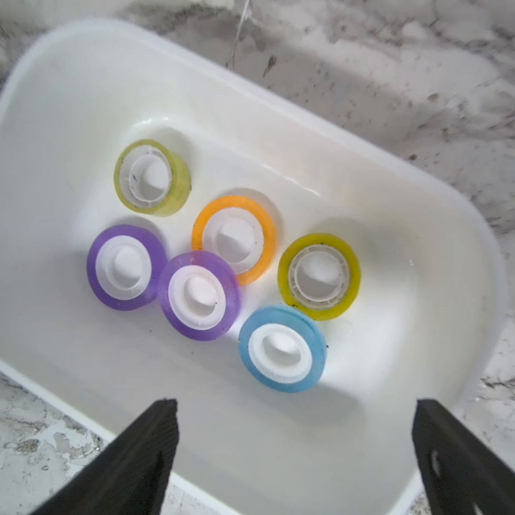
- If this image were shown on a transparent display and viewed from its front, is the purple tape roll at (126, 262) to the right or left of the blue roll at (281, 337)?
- left
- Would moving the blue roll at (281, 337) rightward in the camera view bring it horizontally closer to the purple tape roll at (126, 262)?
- no
